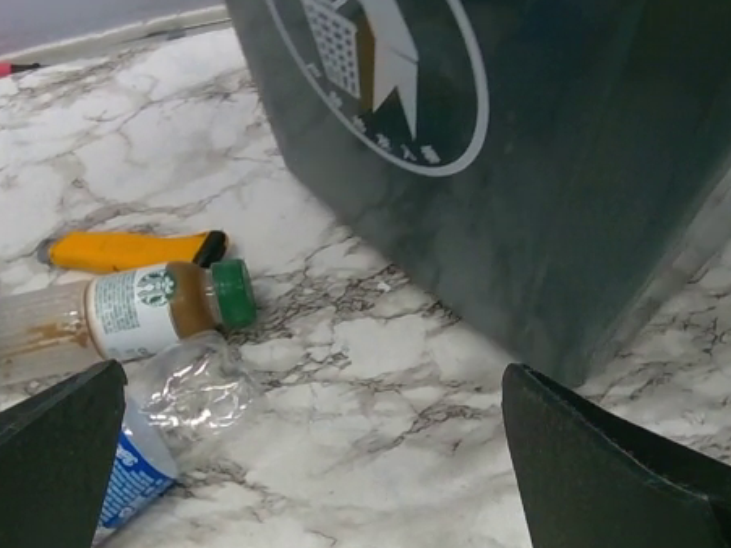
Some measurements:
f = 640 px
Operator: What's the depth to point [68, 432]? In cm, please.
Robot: 11.6 cm.
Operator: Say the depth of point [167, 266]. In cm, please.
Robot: 37.1 cm.
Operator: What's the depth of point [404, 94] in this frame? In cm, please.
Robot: 26.8 cm.
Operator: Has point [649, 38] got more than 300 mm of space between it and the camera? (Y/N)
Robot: N.
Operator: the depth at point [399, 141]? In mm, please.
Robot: 299 mm.
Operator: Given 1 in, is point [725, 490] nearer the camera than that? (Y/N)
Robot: N.
